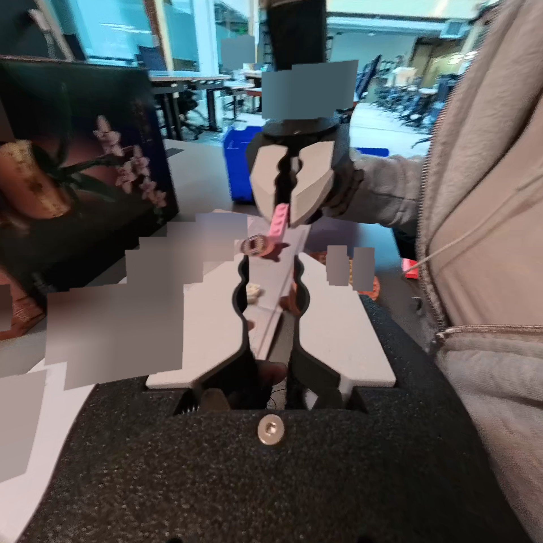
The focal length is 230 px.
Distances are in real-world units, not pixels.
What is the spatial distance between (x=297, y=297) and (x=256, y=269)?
7.66 inches

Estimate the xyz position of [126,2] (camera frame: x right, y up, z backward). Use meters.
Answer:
(-2.323, 4.305, -3.644)

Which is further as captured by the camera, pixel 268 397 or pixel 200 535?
pixel 268 397

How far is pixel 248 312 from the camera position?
0.236 m

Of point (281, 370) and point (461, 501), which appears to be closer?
point (461, 501)

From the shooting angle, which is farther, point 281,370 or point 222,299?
point 281,370

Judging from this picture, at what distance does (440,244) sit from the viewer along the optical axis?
0.711ft

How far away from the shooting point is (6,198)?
0.580 feet

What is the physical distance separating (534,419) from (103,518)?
205 millimetres

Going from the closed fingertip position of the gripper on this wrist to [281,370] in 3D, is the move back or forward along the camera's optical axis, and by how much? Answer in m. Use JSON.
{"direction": "forward", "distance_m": 0.050}

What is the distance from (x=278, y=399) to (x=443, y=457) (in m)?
0.149

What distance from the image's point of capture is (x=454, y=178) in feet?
0.636

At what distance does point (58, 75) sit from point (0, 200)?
4.50 inches

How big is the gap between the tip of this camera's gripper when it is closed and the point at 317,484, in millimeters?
113

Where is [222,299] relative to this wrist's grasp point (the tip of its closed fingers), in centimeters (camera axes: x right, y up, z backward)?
(-2.0, -2.0, 5.2)

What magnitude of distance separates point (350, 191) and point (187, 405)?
0.881 feet

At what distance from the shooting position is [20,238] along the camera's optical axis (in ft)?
0.623

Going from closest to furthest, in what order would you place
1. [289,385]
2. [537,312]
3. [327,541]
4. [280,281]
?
[327,541] < [537,312] < [289,385] < [280,281]

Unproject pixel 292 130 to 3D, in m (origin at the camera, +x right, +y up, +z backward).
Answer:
(0.019, 0.127, -0.206)

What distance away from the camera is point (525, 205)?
5.71 inches

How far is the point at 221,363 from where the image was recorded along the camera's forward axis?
0.068 m

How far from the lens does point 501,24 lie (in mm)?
154

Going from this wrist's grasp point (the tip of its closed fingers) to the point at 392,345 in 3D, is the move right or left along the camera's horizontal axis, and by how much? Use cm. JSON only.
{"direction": "right", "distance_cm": 3.8}

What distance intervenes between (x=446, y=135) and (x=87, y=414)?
11.20 inches

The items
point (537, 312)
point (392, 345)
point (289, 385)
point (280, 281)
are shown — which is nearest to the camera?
point (392, 345)

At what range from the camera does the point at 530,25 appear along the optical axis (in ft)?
0.467

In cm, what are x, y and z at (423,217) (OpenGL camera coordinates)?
(15.9, 5.7, -23.8)
